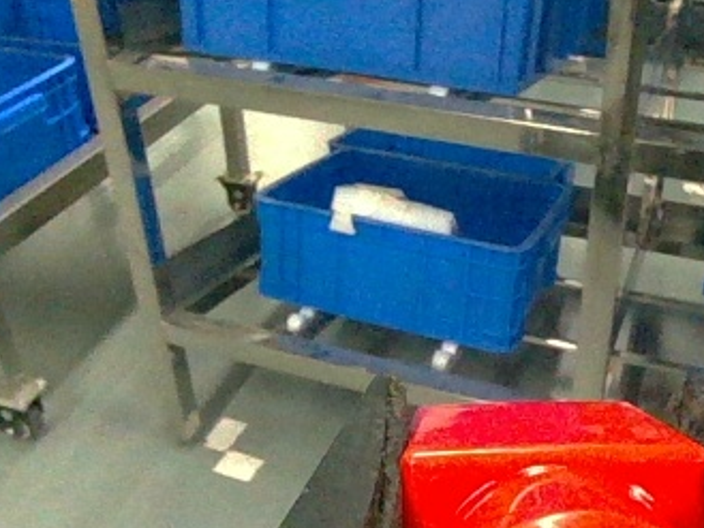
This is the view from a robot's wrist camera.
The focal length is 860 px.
The spot at column 39, row 435 is how far from the steel shelf @ column 632, row 110? -> 116 centimeters
The spot at column 138, row 60 is how far from the spot at column 35, row 52? -> 56 centimeters
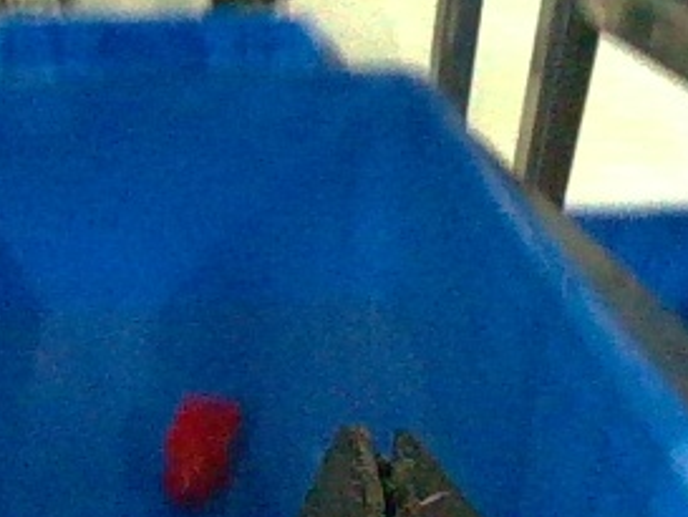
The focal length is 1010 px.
The red block @ column 202, row 447 is how far from the spot at column 114, row 480? -> 6 centimeters
The spot at column 391, row 356 is how far from the spot at column 311, row 510? -> 56 centimeters
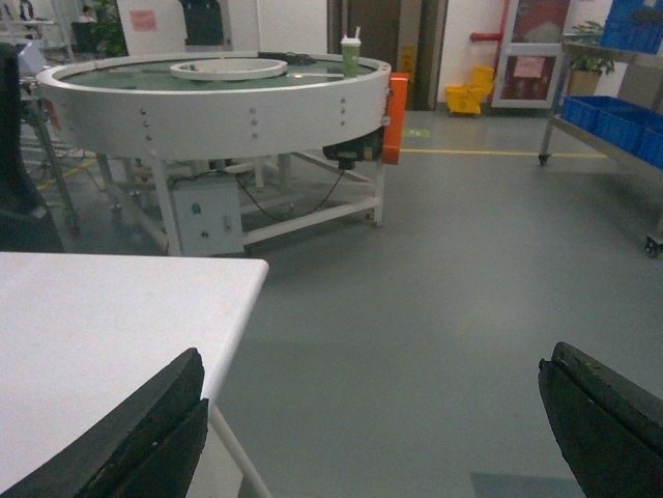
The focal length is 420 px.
The white worktop @ column 105, row 332 is how far from the spot at column 601, row 407? -> 54 centimeters
The spot at column 256, row 134 is how far from the spot at column 600, row 131? -> 233 centimeters
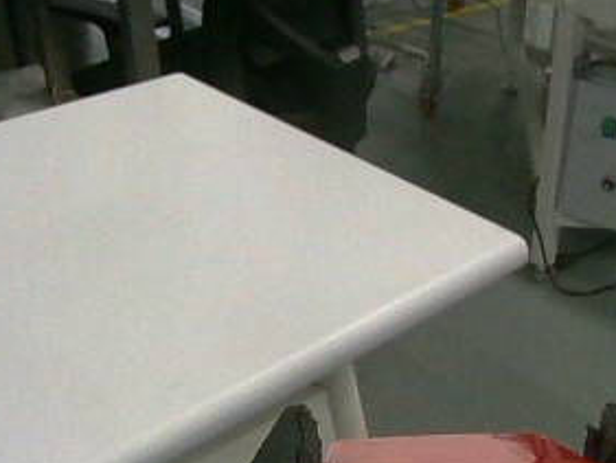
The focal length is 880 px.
The spot at column 575, row 7 is how far from the spot at column 426, row 213? -> 111 centimeters
The spot at column 553, row 198 is how far from the spot at column 452, row 273? -> 132 centimeters
